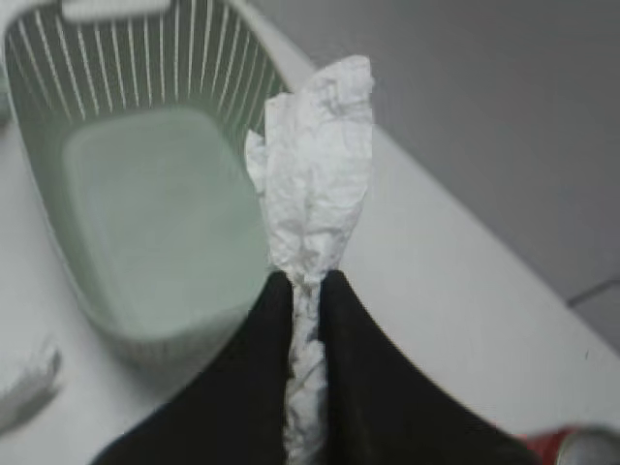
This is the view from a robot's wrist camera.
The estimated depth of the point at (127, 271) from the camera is 30.5 cm.
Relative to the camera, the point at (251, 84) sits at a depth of 34.2 cm.
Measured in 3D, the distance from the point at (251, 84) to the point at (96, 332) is 19.3 cm.
